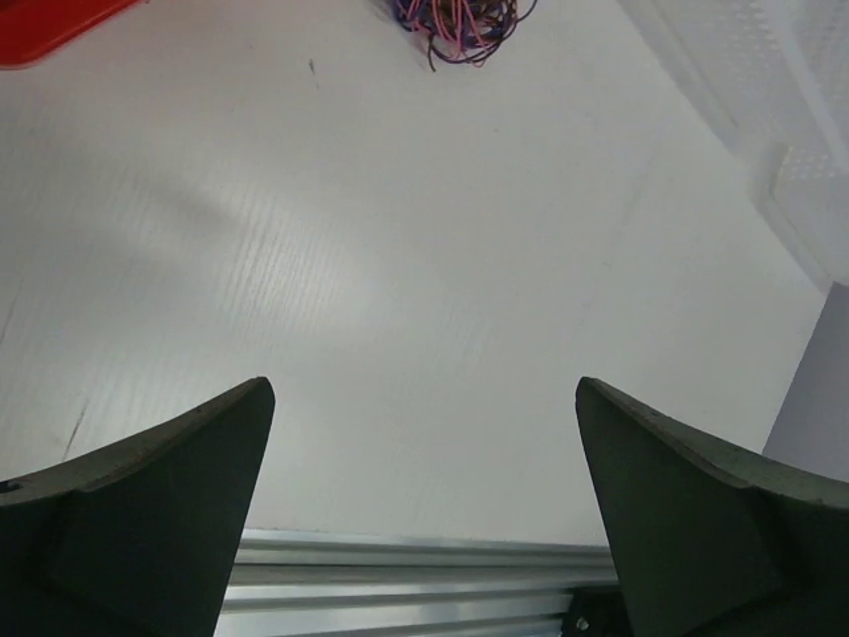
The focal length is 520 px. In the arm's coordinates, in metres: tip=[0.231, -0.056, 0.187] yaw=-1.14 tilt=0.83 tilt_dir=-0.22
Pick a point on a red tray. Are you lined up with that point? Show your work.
Red tray: pixel (36, 27)
Going straight down, the gripper lands at: (251, 292)
Offset right in the image ≈ -0.079 m
Offset up in the image ≈ 0.103 m
Image right, in the arm's axes = (cos(yaw), sin(yaw)) = (cos(-1.14), sin(-1.14)) = (0.418, -0.909)
Image up, in the arm's axes = (-sin(yaw), cos(yaw)) = (0.909, 0.418)
Move = offset right × image right + offset up × image up = -0.079 × (0.418, -0.909) + 0.103 × (0.909, 0.418) = (0.061, 0.115) m
Goal = tip + move = (0.231, -0.056) + (0.061, 0.115) = (0.292, 0.059) m
Distance to move = √(0.061² + 0.115²) = 0.130 m
Lined up (within 0.02 m)? 0.130 ≥ 0.02, so no
